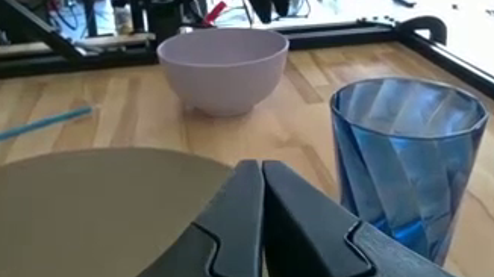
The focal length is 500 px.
I need to move sideways to line up with the blue cup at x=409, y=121, and the move is 10.8 cm right.
From the lens, the blue cup is about 31.4 cm away.
